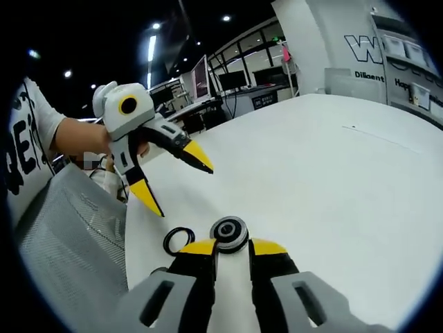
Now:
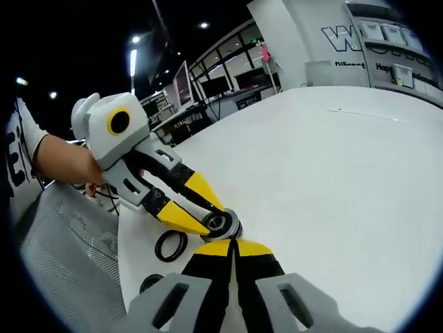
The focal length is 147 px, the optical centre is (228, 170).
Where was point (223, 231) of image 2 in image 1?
[233, 238]
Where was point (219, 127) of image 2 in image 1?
[233, 125]
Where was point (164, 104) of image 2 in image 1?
[179, 91]
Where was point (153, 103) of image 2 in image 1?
[168, 89]
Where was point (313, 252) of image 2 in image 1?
[306, 267]
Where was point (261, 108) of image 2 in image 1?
[277, 110]
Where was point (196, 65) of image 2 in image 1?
[214, 57]
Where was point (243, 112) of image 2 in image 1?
[258, 113]
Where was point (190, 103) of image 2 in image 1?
[206, 97]
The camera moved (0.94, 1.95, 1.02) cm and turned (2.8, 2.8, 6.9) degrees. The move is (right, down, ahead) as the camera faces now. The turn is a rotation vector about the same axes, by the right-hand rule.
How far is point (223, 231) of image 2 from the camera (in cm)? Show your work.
In image 1: (233, 238)
Lens distortion: too large to triangulate
Estimated depth ≈ 12.5 cm
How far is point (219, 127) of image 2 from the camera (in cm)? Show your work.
In image 1: (233, 125)
Lens distortion: small
With the camera's turn undone = (233, 125) rotated by (-2.8, -2.8, -6.9) degrees = (221, 133)
Shift in y = 133 − 127 = 6 px, too small to triangulate
Estimated depth ≈ 53.6 cm
